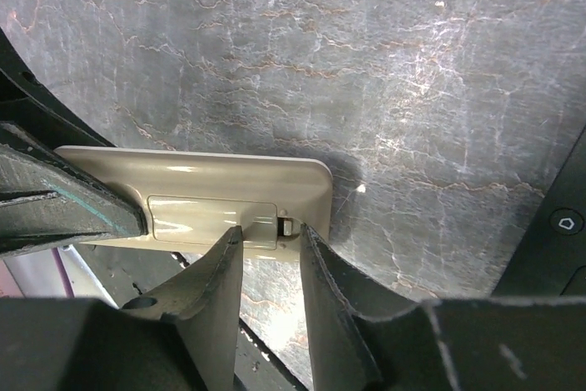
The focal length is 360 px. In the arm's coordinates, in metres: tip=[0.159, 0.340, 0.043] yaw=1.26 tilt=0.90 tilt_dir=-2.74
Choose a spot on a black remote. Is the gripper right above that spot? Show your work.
Black remote: at (568, 261)
Where the gripper would land: (272, 232)
Offset right in the image ≈ 0.096 m
Offset up in the image ≈ 0.008 m (measured in the arm's xy plane; from this camera angle, the point appears below the landing spot)
Image right, in the arm's axes = (cos(yaw), sin(yaw)) = (cos(1.26), sin(1.26)) = (0.306, 0.952)
Image up, in the arm's axes = (-sin(yaw), cos(yaw)) = (-0.952, 0.306)
Move = offset right × image right + offset up × image up = 0.096 × (0.306, 0.952) + 0.008 × (-0.952, 0.306) = (0.022, 0.094) m
Goal = tip + move = (0.159, 0.340) + (0.022, 0.094) = (0.181, 0.434) m
Distance to move = √(0.022² + 0.094²) = 0.097 m
Lined up (within 0.02 m)? 0.097 ≥ 0.02, so no
